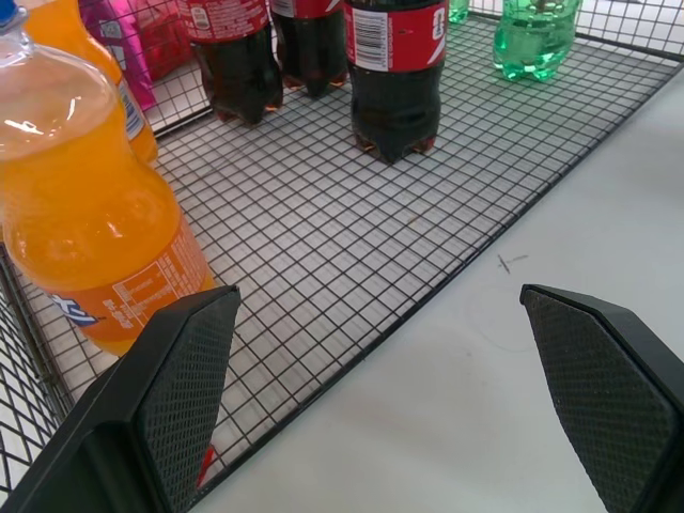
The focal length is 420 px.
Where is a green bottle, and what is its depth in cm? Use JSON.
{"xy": [535, 31], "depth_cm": 32.4}
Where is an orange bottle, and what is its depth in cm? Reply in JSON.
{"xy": [53, 26], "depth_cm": 22.4}
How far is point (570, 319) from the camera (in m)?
0.084
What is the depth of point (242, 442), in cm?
17.7
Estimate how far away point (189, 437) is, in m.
0.073
